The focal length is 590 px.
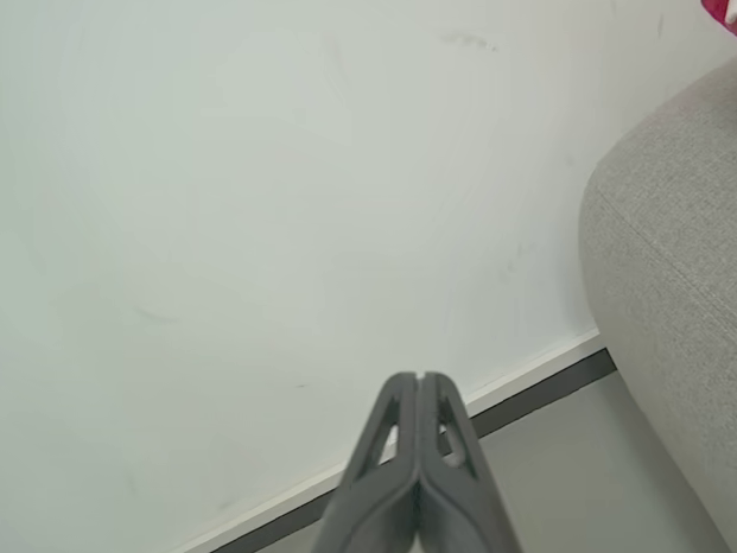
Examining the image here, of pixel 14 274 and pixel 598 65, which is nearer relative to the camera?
pixel 598 65

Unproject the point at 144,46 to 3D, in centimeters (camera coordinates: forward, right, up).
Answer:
(54.1, -19.2, 19.6)

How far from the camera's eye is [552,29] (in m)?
0.535

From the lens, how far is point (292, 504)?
2.559 ft

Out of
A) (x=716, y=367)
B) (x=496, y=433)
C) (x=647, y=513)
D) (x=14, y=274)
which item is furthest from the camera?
(x=496, y=433)

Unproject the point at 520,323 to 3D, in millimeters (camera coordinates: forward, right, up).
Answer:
(673, 181, -55)

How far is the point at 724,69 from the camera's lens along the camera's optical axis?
0.391 m

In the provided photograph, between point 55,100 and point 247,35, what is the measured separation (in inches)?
7.26

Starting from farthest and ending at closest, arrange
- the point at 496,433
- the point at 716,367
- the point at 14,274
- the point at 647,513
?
the point at 496,433 > the point at 14,274 > the point at 647,513 > the point at 716,367

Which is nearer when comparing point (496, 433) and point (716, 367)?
point (716, 367)

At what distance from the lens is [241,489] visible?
30.66 inches

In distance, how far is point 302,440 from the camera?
74.4 centimetres

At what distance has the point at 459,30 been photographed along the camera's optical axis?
0.536 metres

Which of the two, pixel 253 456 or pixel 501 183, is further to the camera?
pixel 253 456

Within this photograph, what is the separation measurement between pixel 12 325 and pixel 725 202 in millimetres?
693

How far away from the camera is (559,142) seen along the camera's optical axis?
1.905ft

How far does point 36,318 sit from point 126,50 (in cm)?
30.8

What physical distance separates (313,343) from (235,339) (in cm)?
8.9

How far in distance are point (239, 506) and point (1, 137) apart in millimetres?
522

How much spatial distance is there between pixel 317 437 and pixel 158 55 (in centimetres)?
46.2

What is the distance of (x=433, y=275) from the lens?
2.112 feet

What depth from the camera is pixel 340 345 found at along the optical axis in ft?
2.234

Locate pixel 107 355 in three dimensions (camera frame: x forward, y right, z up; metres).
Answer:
(0.679, -0.298, -0.092)
